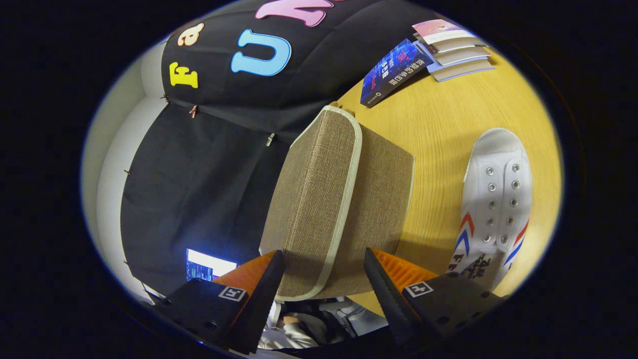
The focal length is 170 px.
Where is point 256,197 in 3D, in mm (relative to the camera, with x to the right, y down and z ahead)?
(-407, 133, 1022)

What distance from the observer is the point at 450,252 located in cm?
13.0

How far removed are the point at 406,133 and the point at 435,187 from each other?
152 mm

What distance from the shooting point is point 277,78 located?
27.75 inches

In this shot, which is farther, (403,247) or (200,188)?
(200,188)

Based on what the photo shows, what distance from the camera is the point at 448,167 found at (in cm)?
18.2

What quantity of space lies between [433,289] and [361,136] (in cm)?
18.8

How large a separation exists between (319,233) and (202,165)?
43.80 inches

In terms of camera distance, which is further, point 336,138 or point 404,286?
point 336,138

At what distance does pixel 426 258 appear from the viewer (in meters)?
0.157

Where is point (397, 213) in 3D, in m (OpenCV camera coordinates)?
(0.113, 0.055, 0.216)

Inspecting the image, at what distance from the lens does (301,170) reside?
0.580ft

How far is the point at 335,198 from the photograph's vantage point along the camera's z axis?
17.0 centimetres

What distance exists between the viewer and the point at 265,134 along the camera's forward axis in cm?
112.4

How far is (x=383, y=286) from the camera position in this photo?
0.078 meters

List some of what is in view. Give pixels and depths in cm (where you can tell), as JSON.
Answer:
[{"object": "lit screen", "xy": [209, 264], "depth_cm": 71.4}, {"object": "wooden table", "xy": [441, 123], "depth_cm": 21.0}, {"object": "white canvas shoe", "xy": [494, 199]}, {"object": "storage box", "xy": [320, 199], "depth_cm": 16.3}, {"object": "dark blue book", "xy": [393, 72], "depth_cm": 27.9}]

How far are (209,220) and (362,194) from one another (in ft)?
3.497

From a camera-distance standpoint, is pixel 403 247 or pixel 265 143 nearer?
pixel 403 247
